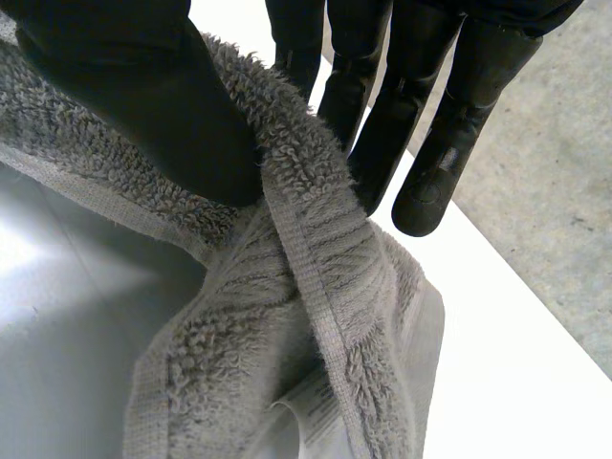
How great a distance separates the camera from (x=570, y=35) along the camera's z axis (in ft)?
1.563

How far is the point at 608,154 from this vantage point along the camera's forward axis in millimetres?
477

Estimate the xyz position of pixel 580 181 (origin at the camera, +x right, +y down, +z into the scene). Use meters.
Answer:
(0.371, -0.060, 0.497)

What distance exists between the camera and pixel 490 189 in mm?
559

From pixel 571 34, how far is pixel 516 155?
158mm

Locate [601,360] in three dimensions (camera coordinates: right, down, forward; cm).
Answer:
(41.8, 18.8, 52.1)

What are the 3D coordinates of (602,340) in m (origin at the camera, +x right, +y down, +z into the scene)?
(0.415, 0.158, 0.516)

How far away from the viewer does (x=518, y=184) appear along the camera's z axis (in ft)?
1.761

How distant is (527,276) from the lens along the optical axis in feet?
1.811

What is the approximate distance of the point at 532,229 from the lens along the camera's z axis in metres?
0.538

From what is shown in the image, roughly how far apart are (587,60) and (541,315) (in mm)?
334

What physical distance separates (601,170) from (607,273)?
0.139 metres

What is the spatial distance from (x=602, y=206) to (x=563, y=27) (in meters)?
0.237

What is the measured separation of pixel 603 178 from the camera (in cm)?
48.3

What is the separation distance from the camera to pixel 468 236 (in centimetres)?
51.6

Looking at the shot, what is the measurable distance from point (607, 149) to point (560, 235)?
0.123 m

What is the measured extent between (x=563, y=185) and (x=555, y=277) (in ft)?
0.434

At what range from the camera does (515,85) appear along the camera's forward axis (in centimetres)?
51.7
